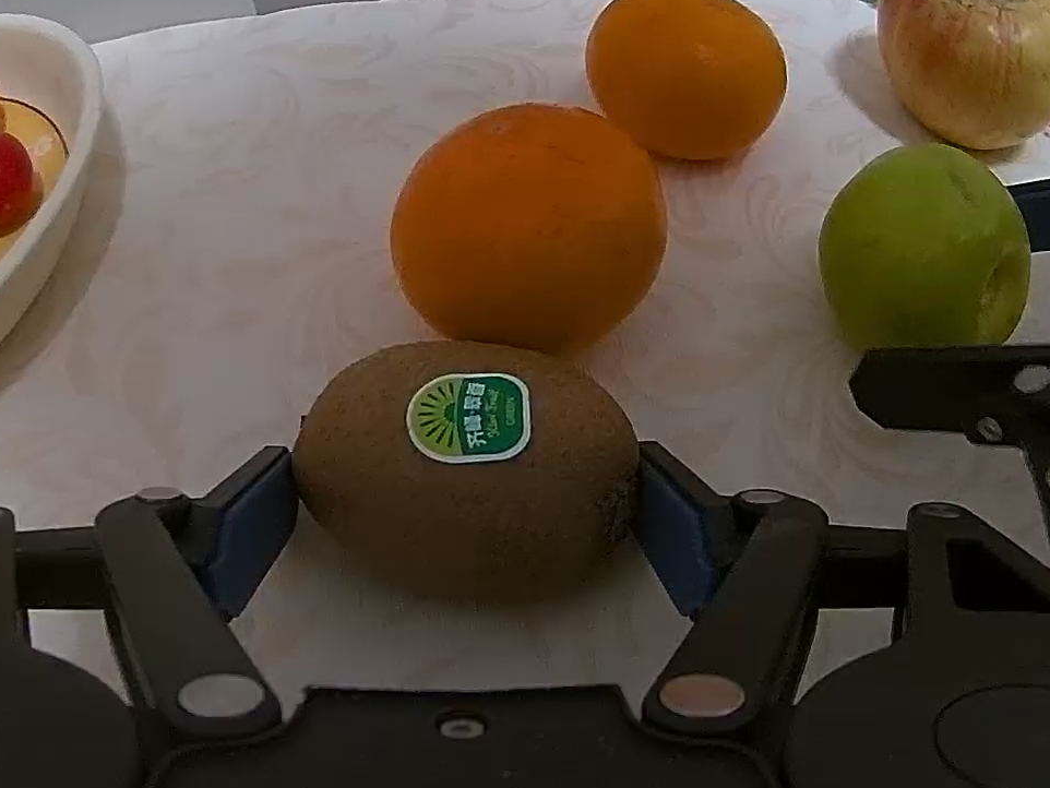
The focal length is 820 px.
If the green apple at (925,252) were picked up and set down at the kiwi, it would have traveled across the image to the left.
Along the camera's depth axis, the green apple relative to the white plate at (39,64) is closer.
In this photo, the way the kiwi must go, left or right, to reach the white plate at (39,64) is left.
